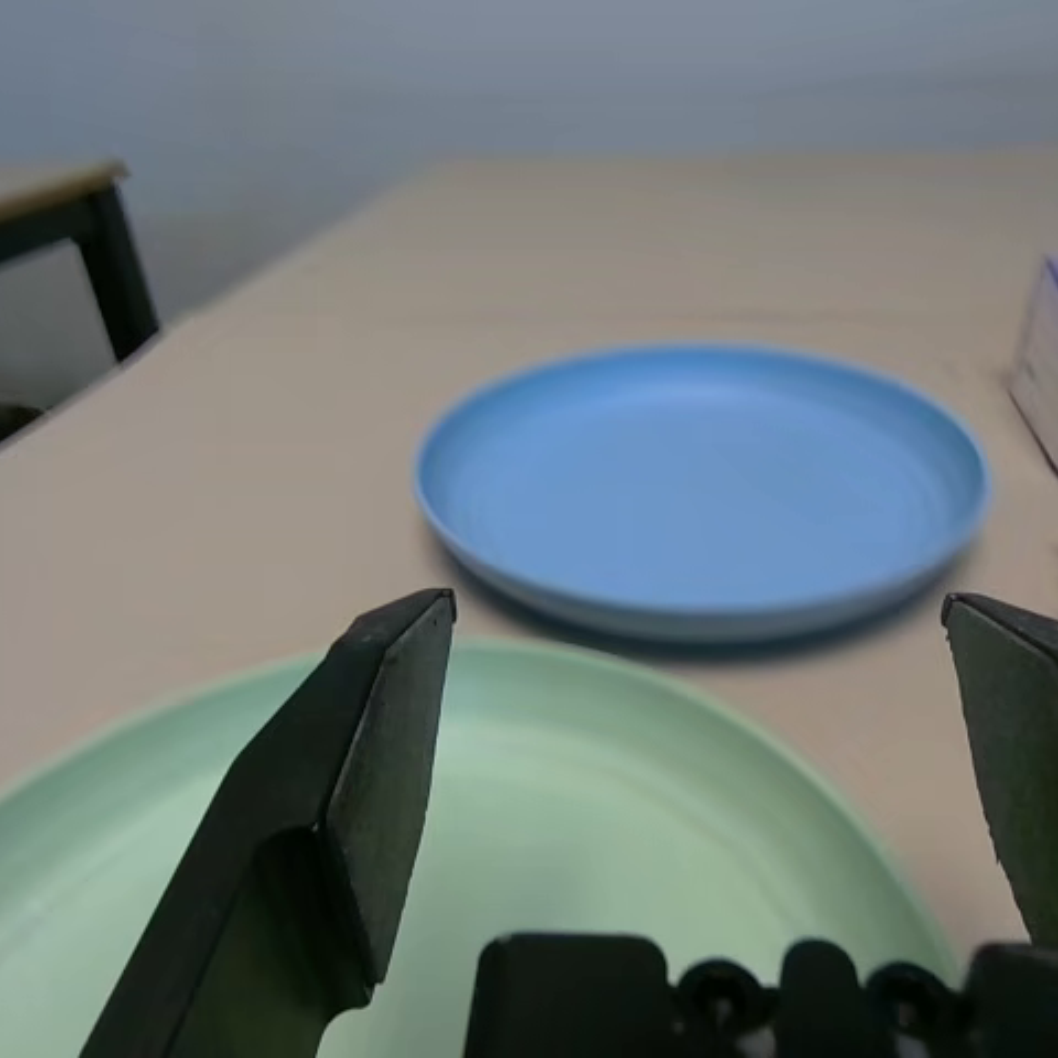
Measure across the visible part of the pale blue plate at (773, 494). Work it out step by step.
Real span ≈ 17.9 cm
Edges: (417, 494), (988, 494)
Span in pixels = 988 - 417 = 571 px
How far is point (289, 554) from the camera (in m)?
0.29
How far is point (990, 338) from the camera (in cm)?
45.1
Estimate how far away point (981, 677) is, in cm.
10.8
